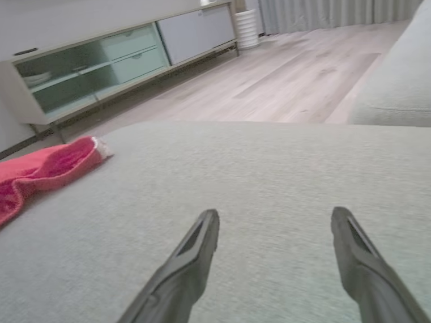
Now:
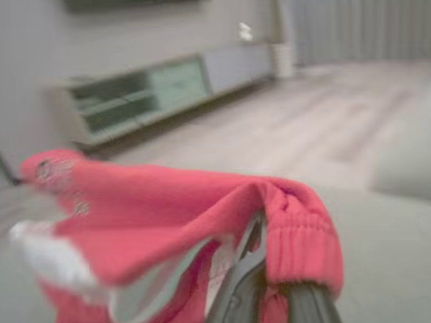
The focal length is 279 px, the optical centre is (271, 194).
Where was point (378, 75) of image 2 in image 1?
[343, 40]
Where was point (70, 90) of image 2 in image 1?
[15, 65]
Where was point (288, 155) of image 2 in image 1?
[258, 121]
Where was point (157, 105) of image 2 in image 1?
[114, 79]
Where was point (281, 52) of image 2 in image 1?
[244, 21]
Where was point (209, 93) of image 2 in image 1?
[170, 64]
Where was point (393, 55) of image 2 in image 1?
[357, 20]
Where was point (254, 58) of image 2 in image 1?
[215, 25]
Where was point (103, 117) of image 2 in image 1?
[57, 94]
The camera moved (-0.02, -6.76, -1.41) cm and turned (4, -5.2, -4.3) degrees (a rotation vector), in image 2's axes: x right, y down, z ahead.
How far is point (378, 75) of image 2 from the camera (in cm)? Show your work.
Same point in image 1: (343, 40)
Lens distortion: small
Without the rotation = (343, 40) rotated by (-4, 5.2, 4.3) degrees = (378, 67)
Shift in y = 67 - 75 = -8 px, too small to triangulate
Estimated depth ~ 262.3 cm
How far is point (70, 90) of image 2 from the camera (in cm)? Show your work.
Same point in image 1: (15, 65)
Lens distortion: too large to triangulate
Estimated depth ~ 163.6 cm
